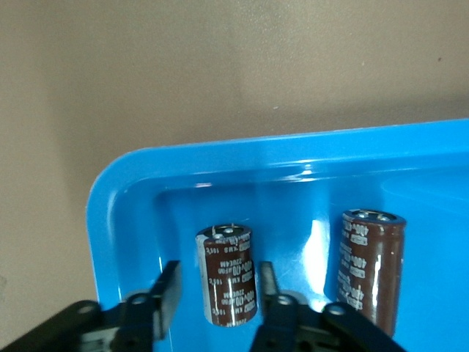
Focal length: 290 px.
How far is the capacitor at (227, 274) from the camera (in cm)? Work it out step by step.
Real size ≈ 2.7 cm
Opposite edges: (201, 278), (254, 272)
Size in the image = √((254 − 201)² + (278 − 272)²) = 53 px
Distance from the camera = focal length × real size ÷ size in the image = 290 × 2.7 ÷ 53 = 14.8 cm
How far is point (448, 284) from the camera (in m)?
0.162
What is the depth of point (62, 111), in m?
0.165
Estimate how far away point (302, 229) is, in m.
0.163
